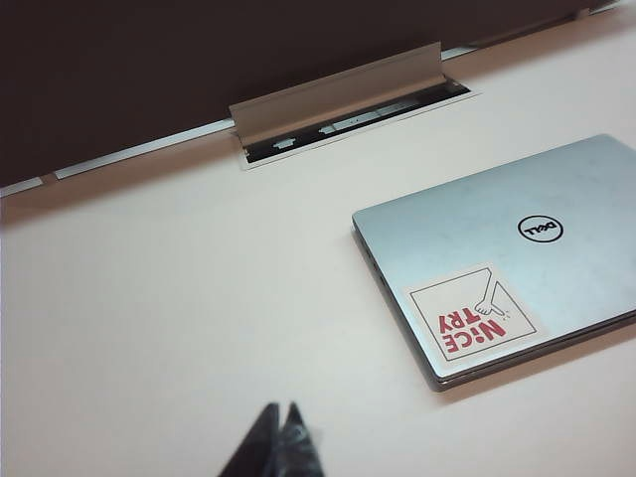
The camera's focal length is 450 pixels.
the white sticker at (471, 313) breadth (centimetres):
8.2
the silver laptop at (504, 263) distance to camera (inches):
16.5
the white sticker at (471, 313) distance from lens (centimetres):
38.5
